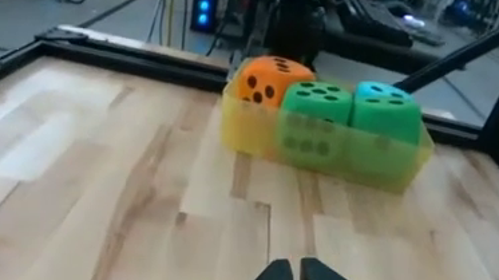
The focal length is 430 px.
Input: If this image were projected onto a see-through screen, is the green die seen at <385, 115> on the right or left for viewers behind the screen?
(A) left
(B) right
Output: A
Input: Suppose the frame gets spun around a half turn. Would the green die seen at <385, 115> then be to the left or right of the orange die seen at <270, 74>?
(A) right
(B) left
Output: B
